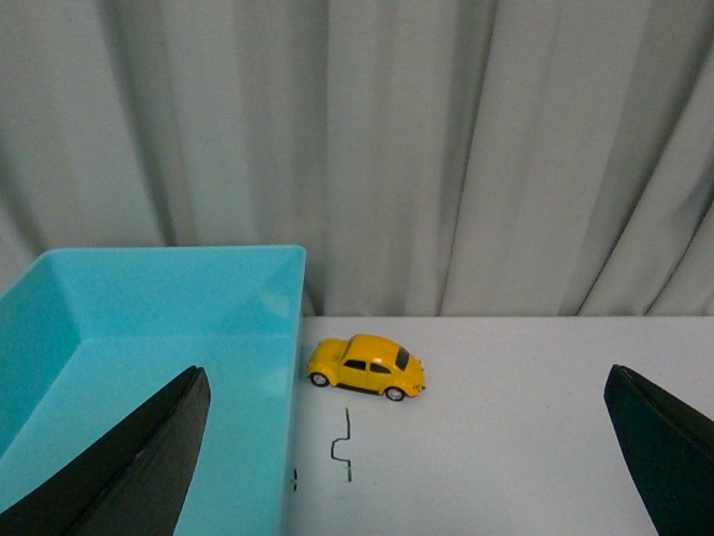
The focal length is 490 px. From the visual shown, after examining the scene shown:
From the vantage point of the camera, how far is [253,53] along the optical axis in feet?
1.269

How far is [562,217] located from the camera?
467 millimetres

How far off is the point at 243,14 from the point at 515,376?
388mm

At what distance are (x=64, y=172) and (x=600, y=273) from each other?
53.4 centimetres

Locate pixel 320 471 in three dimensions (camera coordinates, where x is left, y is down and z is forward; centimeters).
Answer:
(2.8, 15.5, 37.6)

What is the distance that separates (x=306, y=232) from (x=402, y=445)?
0.707 feet

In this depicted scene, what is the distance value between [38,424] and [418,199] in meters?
0.379

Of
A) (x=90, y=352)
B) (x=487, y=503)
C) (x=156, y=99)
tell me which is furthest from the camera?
(x=90, y=352)

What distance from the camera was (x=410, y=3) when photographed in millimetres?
358

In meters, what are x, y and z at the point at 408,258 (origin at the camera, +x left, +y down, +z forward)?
(-0.052, -0.009, 0.499)

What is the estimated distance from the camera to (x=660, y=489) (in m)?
0.085

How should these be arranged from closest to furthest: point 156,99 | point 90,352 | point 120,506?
point 120,506 → point 156,99 → point 90,352

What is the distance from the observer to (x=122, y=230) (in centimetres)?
46.3

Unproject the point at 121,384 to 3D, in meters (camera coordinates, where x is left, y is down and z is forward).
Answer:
(0.214, 0.106, 0.445)

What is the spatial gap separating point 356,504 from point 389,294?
0.226m

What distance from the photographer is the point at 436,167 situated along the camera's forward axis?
17.28 inches

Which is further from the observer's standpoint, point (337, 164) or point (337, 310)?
point (337, 310)

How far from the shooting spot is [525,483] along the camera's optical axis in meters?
0.372

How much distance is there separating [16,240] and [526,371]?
50.5cm

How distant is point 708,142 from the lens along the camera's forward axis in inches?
16.34

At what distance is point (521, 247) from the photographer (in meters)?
0.487

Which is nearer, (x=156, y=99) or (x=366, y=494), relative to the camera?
(x=366, y=494)
